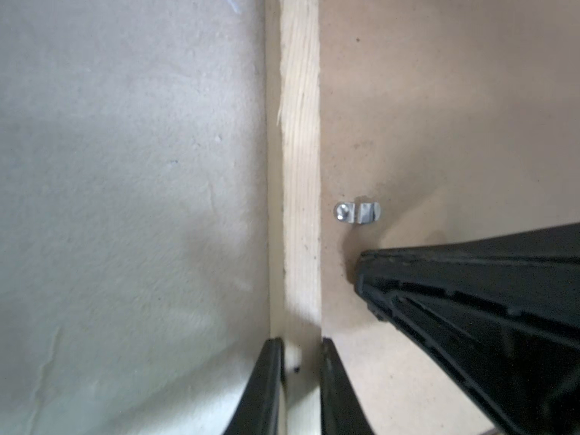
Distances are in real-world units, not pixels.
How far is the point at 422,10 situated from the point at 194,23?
107 millimetres

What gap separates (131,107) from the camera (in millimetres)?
88

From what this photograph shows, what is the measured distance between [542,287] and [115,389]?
138 millimetres

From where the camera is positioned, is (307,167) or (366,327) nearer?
(307,167)

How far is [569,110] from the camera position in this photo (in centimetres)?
16.6

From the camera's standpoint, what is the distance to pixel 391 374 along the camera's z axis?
0.445 feet

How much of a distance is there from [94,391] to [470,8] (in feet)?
0.759

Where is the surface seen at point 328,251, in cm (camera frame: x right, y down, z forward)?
(1.8, 1.4, 11.6)

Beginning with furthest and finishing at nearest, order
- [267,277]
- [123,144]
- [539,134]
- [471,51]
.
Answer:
1. [539,134]
2. [471,51]
3. [267,277]
4. [123,144]

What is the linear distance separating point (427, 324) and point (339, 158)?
7.1 centimetres

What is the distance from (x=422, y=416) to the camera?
0.145 meters

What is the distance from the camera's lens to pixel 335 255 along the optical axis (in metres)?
0.117

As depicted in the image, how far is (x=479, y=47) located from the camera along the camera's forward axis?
0.132m

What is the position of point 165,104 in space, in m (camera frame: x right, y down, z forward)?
(-0.044, -0.037, 0.091)

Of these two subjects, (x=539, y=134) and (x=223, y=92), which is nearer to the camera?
(x=223, y=92)

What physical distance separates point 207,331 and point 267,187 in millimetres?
58

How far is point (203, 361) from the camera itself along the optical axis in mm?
104

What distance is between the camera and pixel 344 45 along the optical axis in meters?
0.106

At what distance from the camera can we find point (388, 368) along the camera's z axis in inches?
5.31

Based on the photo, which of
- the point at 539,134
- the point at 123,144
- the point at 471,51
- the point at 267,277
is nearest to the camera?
the point at 123,144

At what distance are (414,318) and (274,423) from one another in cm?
6.1

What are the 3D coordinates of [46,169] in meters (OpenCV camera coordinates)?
(-0.076, -0.014, 0.083)

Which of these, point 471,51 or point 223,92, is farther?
point 471,51
